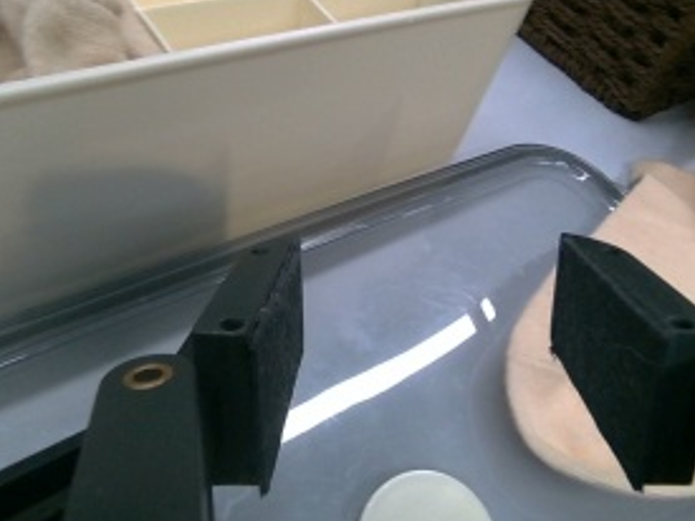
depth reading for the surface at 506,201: 21 centimeters
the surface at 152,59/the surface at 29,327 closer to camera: the surface at 152,59
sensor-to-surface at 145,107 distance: 12 centimeters
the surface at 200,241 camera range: 17 centimeters
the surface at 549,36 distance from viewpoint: 28 centimeters
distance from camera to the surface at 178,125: 13 centimeters
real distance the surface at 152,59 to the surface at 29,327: 8 centimeters
